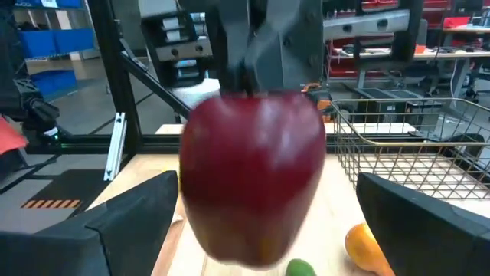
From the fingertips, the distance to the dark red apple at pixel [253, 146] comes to 1.0 in.
